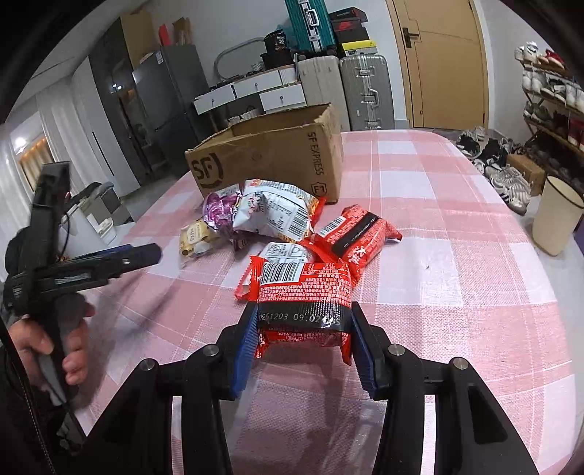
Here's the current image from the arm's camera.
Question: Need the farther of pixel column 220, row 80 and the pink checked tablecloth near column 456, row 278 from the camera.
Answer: pixel column 220, row 80

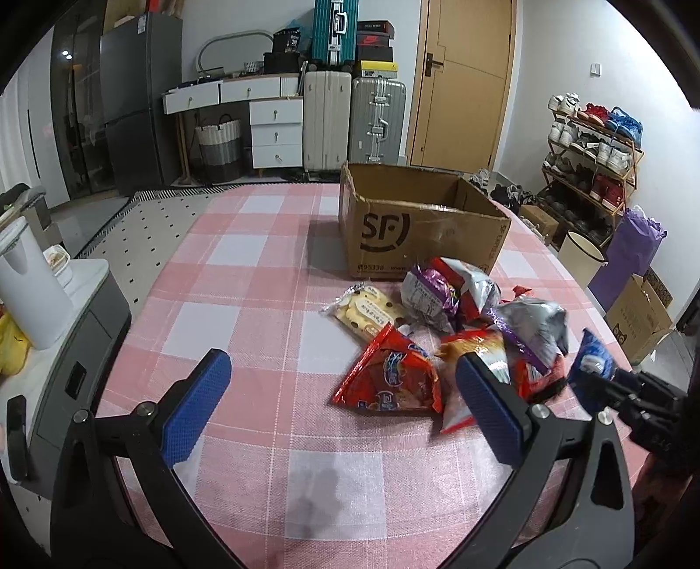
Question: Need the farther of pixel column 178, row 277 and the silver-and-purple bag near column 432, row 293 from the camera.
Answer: pixel column 178, row 277

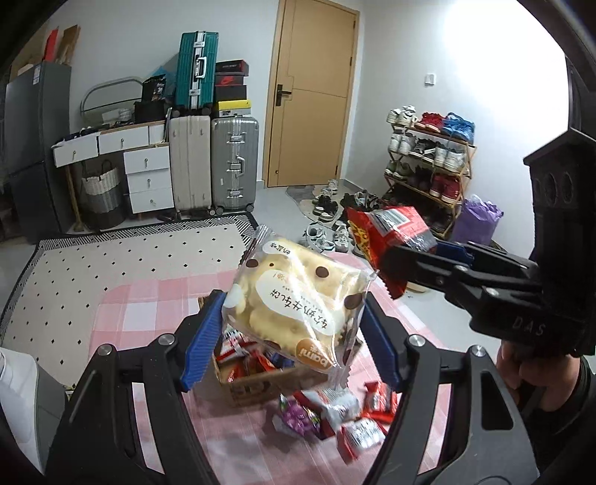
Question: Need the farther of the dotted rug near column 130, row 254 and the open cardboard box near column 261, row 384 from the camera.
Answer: the dotted rug

